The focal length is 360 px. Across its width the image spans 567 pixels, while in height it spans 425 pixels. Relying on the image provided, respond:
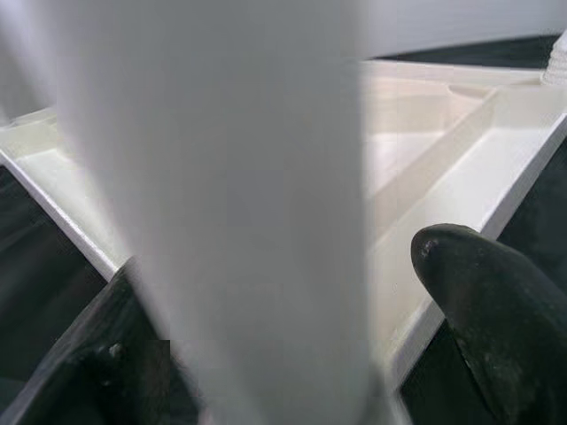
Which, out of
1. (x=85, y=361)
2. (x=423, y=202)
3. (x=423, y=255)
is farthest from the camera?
(x=423, y=202)

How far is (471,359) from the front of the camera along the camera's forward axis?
0.072 metres

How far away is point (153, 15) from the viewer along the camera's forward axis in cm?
9.9

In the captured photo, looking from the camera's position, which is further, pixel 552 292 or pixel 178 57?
pixel 178 57

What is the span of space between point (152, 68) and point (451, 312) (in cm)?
9.8

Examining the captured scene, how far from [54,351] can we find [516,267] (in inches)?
3.50

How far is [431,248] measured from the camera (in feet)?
0.283

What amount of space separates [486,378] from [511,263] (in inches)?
0.89

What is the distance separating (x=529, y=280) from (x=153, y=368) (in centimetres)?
7.1

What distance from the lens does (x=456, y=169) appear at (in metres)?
0.204

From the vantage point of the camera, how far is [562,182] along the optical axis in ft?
0.696

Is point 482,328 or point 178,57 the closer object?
point 482,328

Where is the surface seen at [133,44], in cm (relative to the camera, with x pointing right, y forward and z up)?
(-4.2, 10.0, 4.6)

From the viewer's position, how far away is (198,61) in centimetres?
10.0

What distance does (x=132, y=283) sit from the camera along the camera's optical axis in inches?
2.72

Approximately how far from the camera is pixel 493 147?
0.713ft

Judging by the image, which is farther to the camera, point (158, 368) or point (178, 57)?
point (178, 57)

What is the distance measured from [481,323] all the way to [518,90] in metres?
0.209

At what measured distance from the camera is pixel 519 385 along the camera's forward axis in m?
0.061

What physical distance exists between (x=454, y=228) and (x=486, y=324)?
0.080ft

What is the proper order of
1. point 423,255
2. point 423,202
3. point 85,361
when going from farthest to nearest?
point 423,202 → point 423,255 → point 85,361

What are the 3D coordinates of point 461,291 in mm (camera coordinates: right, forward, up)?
(38, 76, -18)

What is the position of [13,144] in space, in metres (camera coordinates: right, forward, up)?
(-0.257, 0.340, 0.061)
